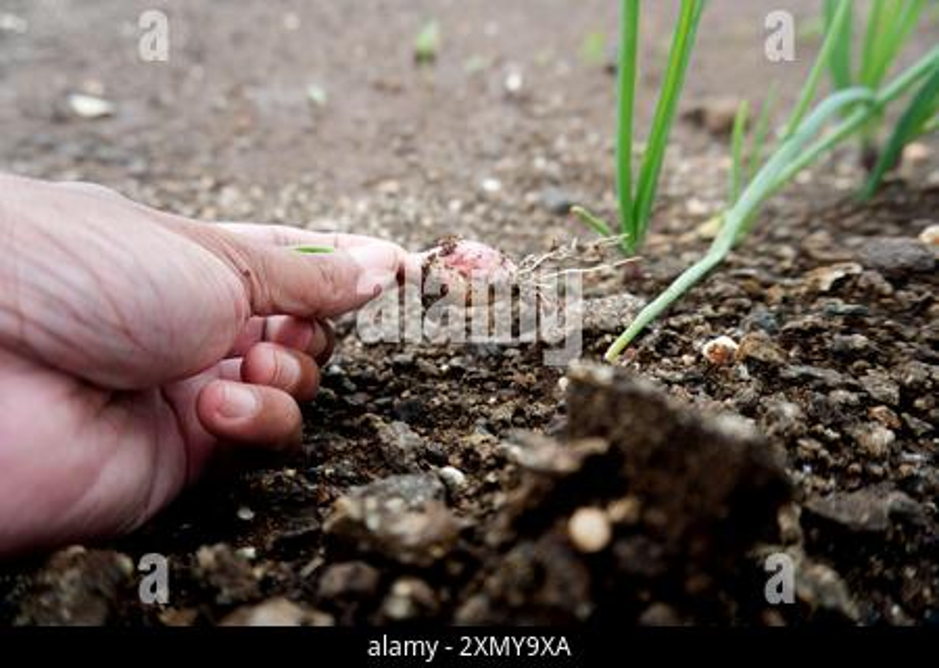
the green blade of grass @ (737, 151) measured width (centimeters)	0.5
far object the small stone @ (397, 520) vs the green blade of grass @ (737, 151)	green blade of grass
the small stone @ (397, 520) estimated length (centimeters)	4.4
